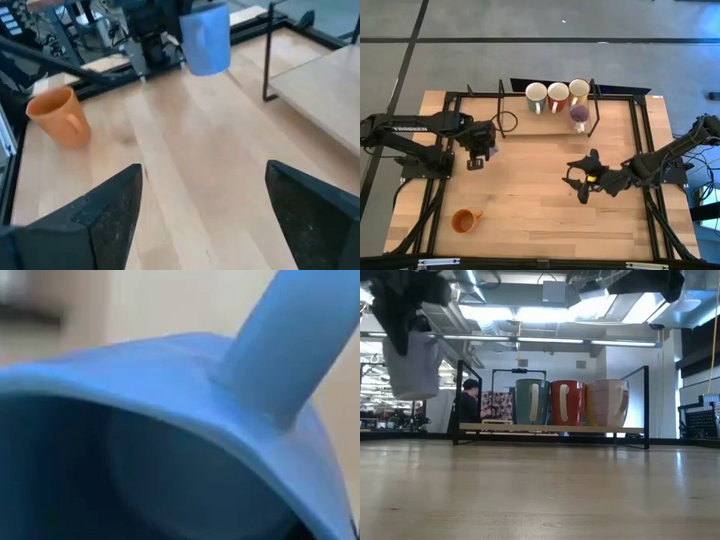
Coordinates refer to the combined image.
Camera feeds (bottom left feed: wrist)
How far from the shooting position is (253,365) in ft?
0.265

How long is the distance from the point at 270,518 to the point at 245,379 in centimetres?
7.0

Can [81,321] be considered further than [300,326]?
Yes

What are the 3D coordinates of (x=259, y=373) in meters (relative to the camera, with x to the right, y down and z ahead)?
(0.013, -0.005, 0.081)

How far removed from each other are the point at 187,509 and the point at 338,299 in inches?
3.43

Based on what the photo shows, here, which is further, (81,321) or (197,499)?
(81,321)

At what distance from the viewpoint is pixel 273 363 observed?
0.080m

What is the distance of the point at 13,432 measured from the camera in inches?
4.74

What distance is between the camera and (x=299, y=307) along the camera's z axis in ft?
0.252

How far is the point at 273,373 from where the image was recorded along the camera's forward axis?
8.0cm

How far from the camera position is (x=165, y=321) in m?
0.260

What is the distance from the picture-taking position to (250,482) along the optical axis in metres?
0.138

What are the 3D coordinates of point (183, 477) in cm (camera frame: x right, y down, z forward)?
(0.2, 2.0, 14.4)

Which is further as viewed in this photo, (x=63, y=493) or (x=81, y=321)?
(x=81, y=321)

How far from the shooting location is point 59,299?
10.63 inches

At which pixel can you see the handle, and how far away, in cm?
(303, 312), 7.7 cm

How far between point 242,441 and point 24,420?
0.068 m
